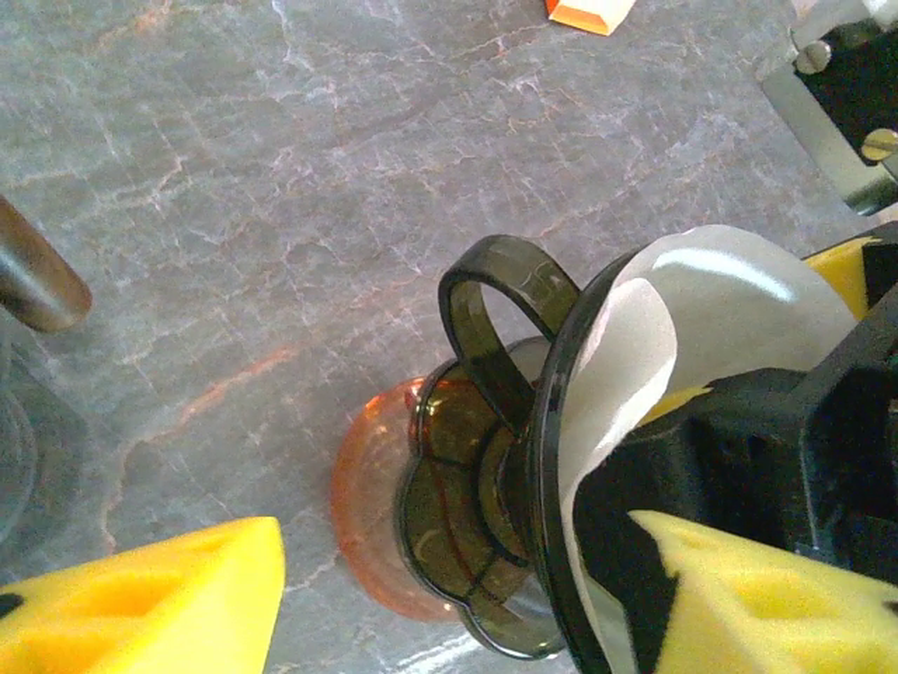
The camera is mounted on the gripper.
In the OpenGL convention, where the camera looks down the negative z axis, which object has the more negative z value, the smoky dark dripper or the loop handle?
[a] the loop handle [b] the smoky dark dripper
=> [b] the smoky dark dripper
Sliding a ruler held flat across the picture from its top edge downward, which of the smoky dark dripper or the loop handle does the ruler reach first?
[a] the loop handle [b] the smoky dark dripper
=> [a] the loop handle
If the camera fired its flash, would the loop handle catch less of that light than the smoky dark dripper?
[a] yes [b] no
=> [b] no
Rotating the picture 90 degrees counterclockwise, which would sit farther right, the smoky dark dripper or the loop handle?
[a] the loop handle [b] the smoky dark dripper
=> [b] the smoky dark dripper
